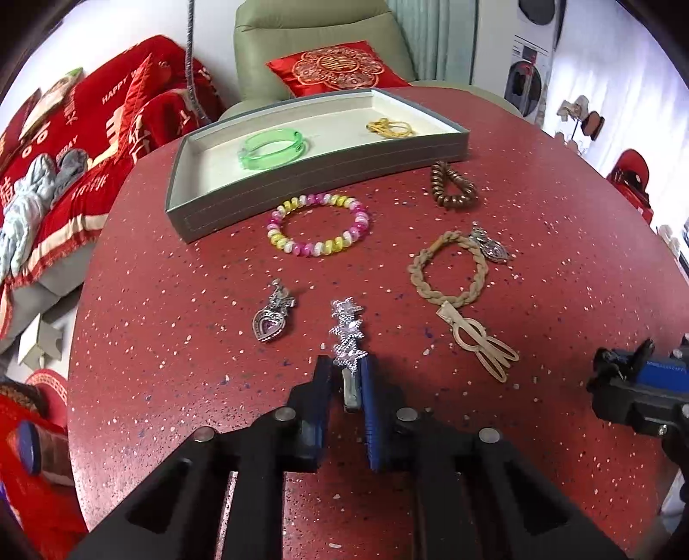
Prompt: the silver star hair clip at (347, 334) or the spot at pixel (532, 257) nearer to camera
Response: The silver star hair clip at (347, 334)

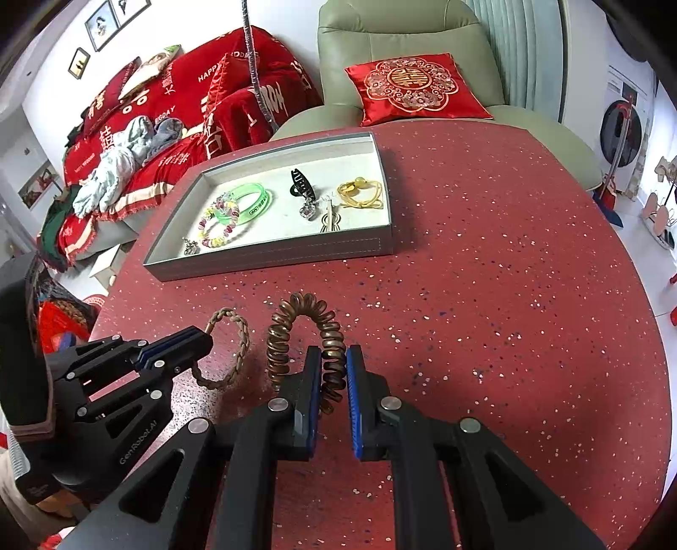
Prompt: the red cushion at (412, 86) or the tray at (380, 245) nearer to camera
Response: The tray

